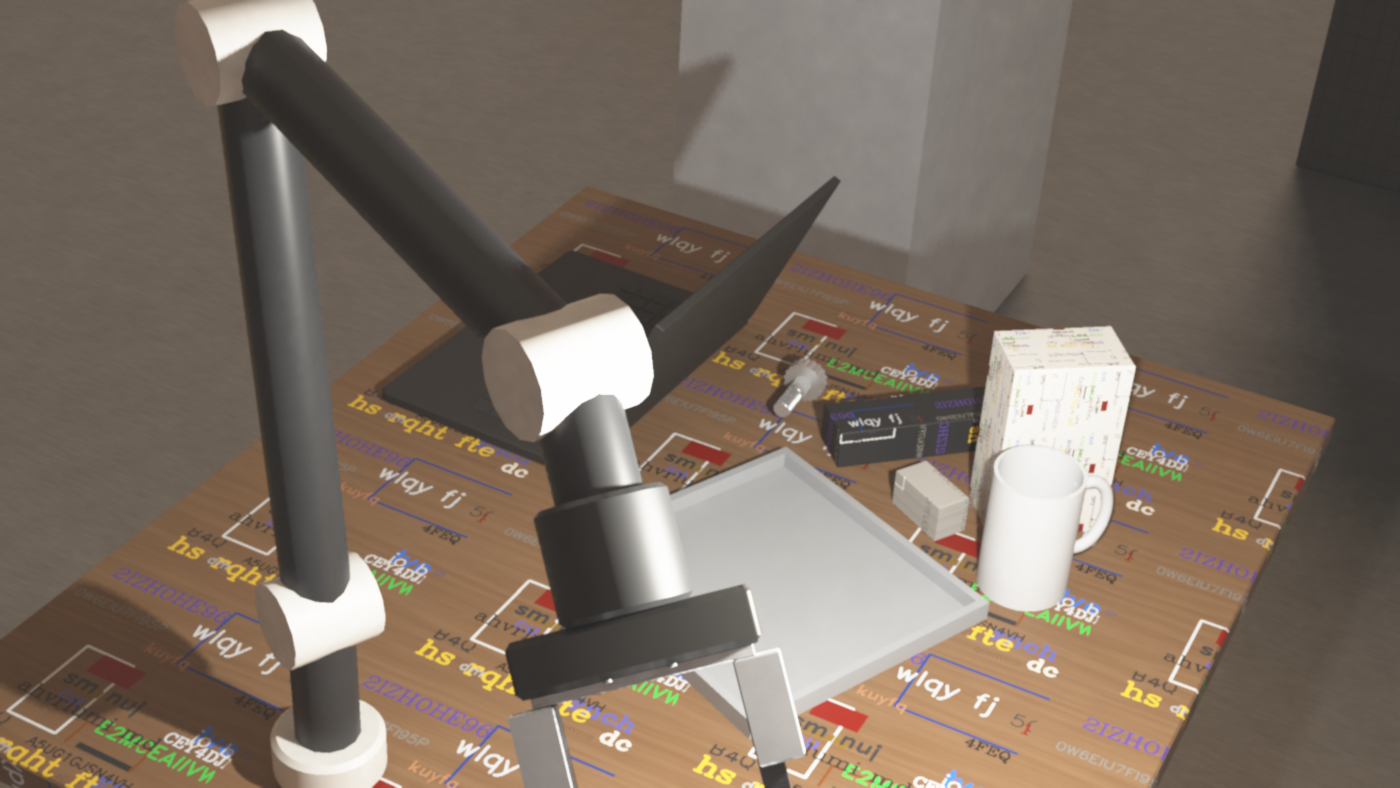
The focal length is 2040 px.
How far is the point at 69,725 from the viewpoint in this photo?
58.07 inches

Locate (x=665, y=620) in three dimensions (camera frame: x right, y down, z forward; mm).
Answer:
(-17, 115, 1031)

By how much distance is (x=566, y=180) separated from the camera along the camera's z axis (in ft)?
11.93

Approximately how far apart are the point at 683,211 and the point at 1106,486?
142.8cm

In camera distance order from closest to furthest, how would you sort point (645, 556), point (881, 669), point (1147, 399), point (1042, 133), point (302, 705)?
point (645, 556) < point (302, 705) < point (881, 669) < point (1147, 399) < point (1042, 133)

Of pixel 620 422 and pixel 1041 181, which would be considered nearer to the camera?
pixel 620 422

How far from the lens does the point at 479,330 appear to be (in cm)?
106.4

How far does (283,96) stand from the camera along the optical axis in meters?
1.13

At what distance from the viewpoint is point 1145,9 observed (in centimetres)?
441.2

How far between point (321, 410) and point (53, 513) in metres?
1.63

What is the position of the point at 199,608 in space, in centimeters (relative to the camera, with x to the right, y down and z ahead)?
(-39.0, 16.7, 158.8)

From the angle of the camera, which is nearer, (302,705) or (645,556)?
(645,556)

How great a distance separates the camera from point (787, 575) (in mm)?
1655

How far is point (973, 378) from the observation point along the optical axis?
191.6 cm

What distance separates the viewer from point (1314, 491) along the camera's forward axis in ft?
9.74

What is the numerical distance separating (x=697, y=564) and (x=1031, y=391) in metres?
0.30

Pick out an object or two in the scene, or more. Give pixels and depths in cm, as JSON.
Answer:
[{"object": "mug", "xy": [1036, 526], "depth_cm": 159.0}]

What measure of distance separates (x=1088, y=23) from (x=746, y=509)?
286.5 cm
